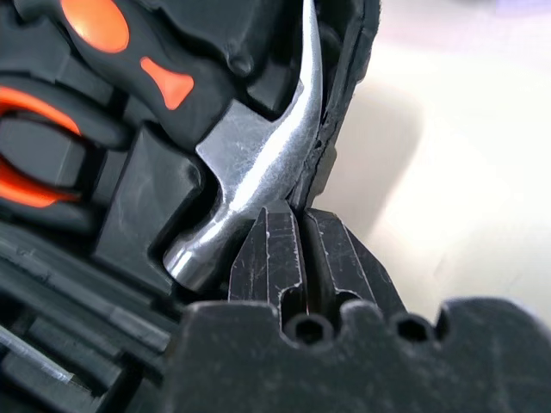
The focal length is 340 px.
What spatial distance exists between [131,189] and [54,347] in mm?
66

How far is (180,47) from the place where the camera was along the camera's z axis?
109 mm

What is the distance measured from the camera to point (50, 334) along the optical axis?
12.3cm

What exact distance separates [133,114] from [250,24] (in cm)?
5.7

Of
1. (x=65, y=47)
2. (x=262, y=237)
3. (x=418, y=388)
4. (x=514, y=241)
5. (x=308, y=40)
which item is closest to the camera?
(x=418, y=388)

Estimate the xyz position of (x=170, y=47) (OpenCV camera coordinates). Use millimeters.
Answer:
(-33, -51, 109)

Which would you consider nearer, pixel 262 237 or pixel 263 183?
pixel 262 237

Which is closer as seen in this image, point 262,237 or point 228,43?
point 262,237

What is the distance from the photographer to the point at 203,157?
0.11m

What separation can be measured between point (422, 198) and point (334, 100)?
101 mm

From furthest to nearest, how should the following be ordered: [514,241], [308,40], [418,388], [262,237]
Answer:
[514,241] → [308,40] → [262,237] → [418,388]

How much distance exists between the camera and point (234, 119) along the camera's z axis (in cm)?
10.8

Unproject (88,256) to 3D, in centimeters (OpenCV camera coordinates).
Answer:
(-6.3, 1.8, 11.6)

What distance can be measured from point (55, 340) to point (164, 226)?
0.203ft

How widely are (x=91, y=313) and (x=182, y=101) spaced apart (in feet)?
0.26

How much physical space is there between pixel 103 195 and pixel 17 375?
2.83 inches

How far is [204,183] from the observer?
112mm

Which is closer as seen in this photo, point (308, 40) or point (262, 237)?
point (262, 237)

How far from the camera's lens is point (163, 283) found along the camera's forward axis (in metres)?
0.11

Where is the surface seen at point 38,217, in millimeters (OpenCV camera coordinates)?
(-85, 4, 123)

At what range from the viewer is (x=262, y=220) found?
0.302 ft

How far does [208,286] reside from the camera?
0.378 feet

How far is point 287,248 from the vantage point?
7.5 centimetres
